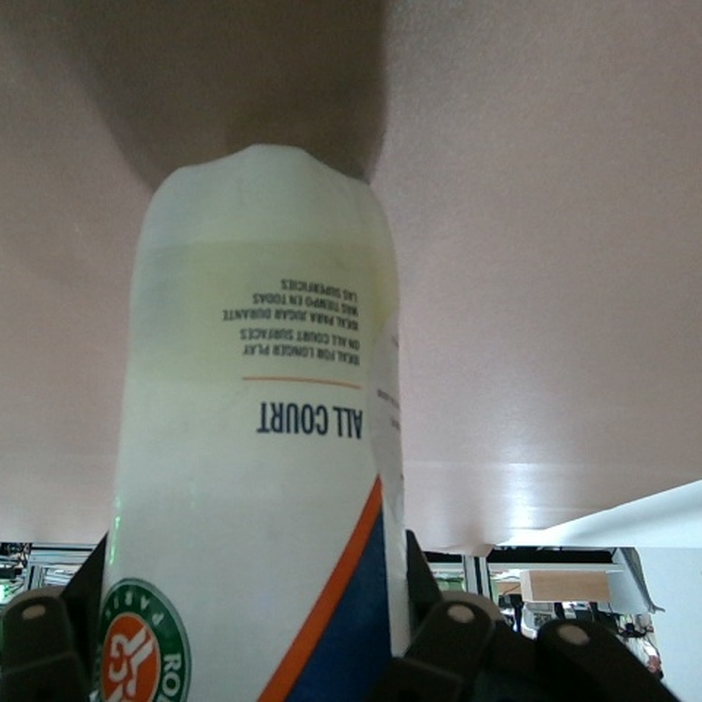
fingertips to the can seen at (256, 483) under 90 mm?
Yes.

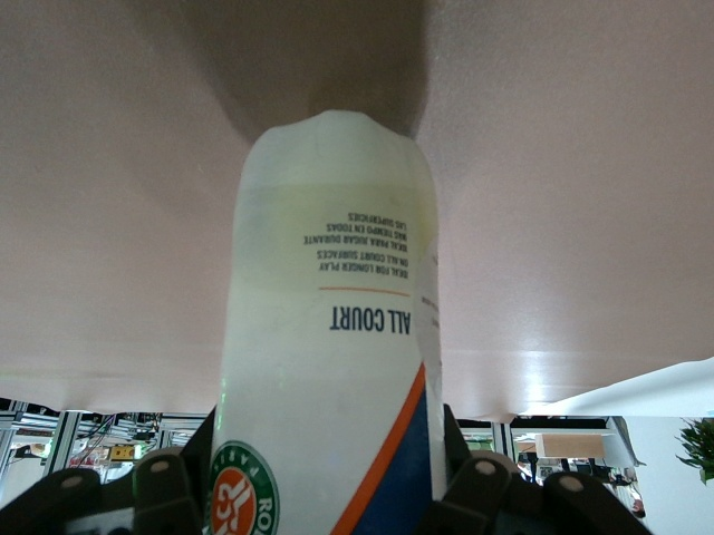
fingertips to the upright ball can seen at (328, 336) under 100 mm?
Yes.

